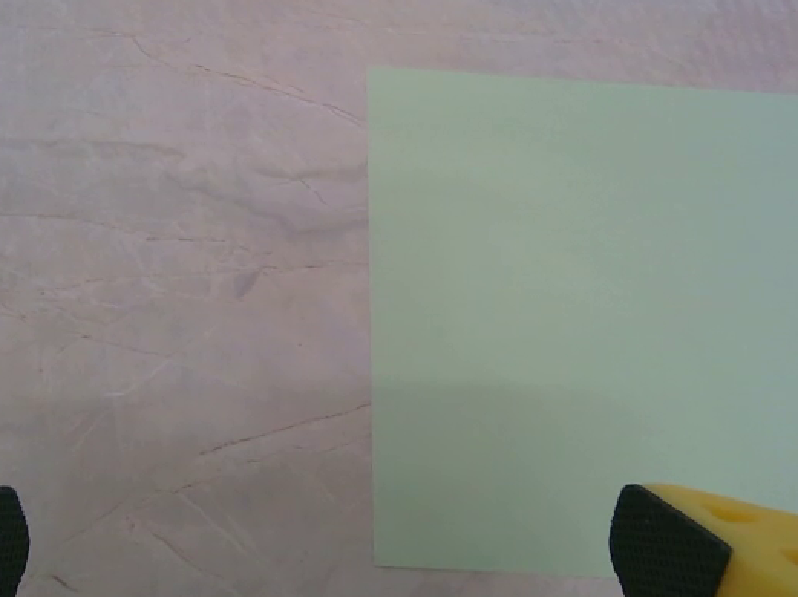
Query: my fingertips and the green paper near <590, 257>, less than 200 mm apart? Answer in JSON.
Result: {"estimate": true}
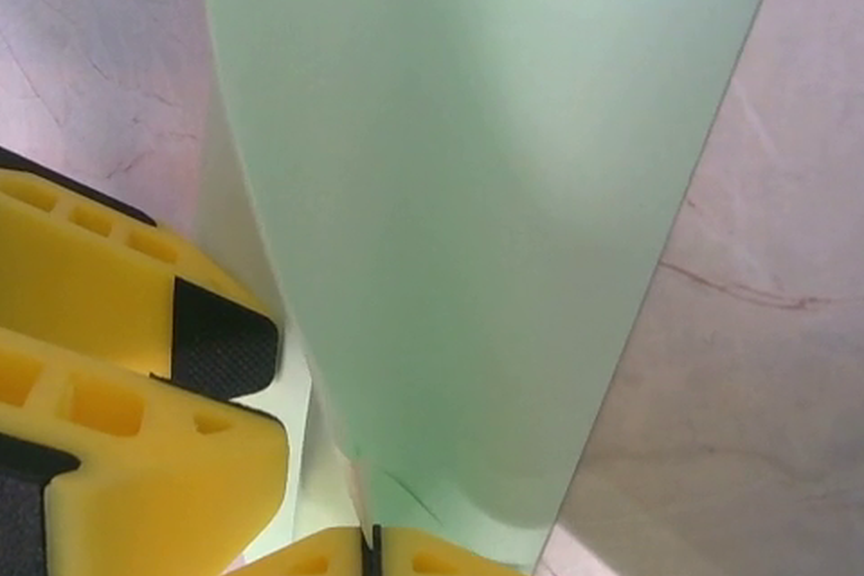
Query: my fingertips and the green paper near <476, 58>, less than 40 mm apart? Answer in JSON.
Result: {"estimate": false}
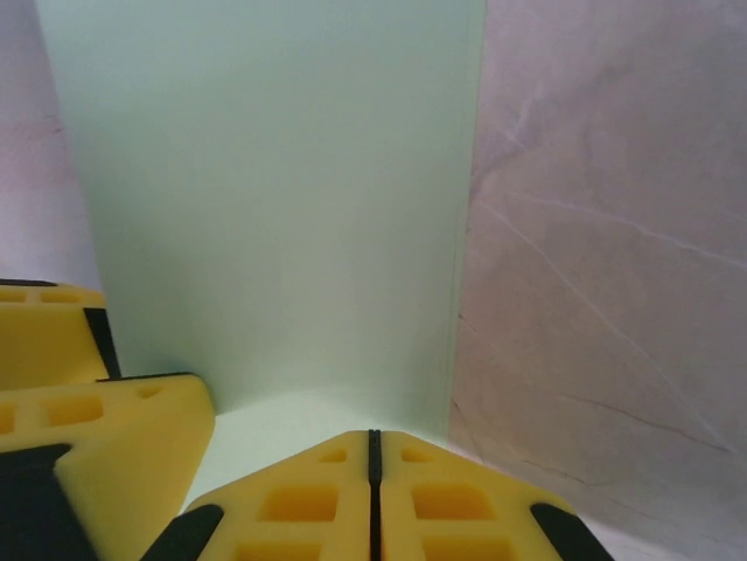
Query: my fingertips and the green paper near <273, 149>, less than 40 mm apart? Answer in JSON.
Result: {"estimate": false}
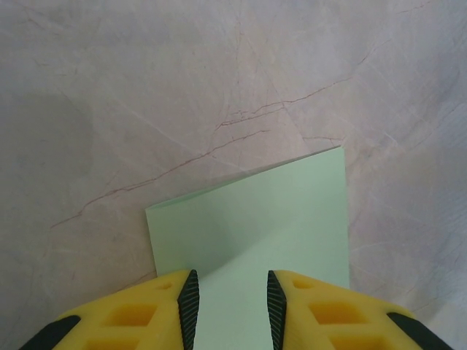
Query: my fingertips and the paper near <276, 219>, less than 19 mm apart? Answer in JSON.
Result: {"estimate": false}
